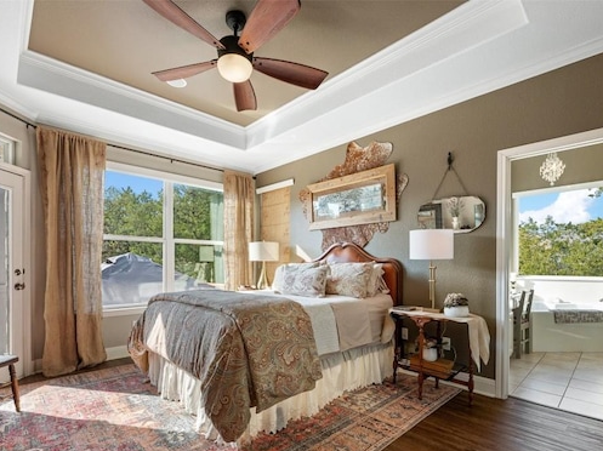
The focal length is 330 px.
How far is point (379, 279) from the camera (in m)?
3.462
